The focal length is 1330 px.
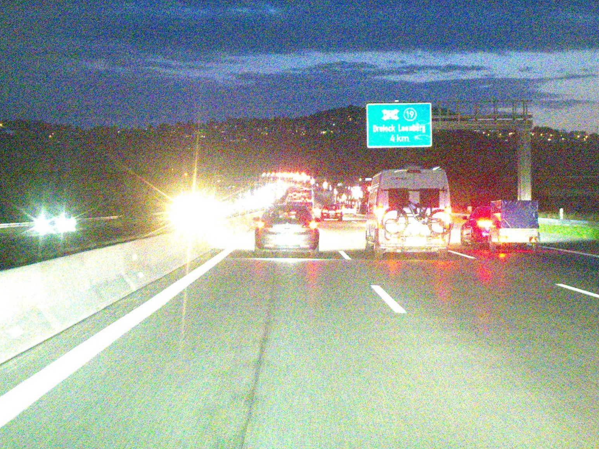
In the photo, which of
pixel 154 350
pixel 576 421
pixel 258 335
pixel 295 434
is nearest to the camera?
pixel 295 434

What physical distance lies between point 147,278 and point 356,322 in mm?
6579

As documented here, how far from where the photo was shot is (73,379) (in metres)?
11.5

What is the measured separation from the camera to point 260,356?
44.1 ft

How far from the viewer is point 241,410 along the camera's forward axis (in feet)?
32.3

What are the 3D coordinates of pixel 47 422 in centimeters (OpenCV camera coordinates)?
(-174, 136, 920)

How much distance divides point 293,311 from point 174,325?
276cm

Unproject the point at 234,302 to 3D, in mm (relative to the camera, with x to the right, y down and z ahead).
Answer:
(-1011, 1197, 20582)

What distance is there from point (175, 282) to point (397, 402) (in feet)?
49.2

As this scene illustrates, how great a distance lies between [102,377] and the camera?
11.6 m

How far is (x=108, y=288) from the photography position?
1894 centimetres

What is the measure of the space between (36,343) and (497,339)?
525cm

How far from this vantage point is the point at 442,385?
11.3m

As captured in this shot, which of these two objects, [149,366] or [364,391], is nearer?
[364,391]

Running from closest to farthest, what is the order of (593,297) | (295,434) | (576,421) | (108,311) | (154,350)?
(295,434) → (576,421) → (154,350) → (108,311) → (593,297)

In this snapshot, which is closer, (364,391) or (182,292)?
(364,391)

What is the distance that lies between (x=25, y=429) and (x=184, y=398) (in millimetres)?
1762

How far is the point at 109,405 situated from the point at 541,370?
4.38 m

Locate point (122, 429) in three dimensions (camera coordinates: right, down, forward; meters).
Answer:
(-1.19, 1.37, 8.96)

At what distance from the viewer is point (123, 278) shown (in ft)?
68.0

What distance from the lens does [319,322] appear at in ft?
57.2

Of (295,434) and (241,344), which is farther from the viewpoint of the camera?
(241,344)

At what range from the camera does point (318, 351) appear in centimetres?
1391
